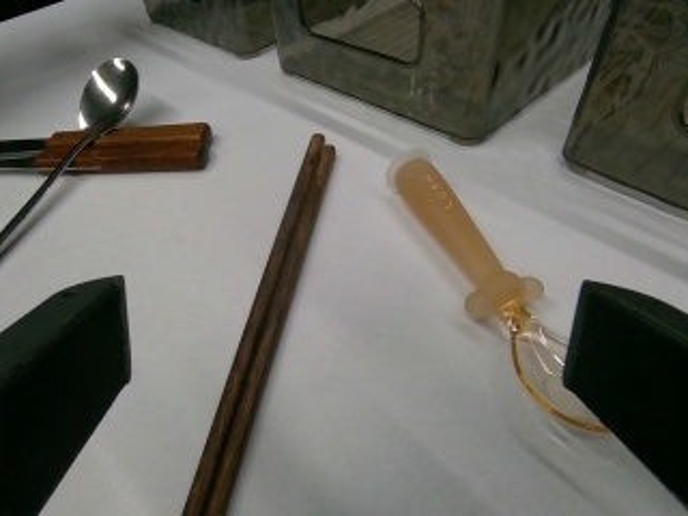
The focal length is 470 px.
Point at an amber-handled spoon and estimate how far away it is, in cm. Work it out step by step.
Pixel: (502, 293)
Edge pixels: (471, 318), (524, 277)
Size in pixels = sqrt((524 - 471)^2 + (318 - 277)^2) = 67 px
Real size: about 2.2 cm
Distance from the camera = focal length * real size / size in pixels = 470 * 2.2 / 67 = 15.4 cm
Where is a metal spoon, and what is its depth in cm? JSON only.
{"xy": [110, 91], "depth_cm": 26.5}
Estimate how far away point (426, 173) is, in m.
0.189
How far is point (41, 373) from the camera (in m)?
0.064
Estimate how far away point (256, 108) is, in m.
0.277
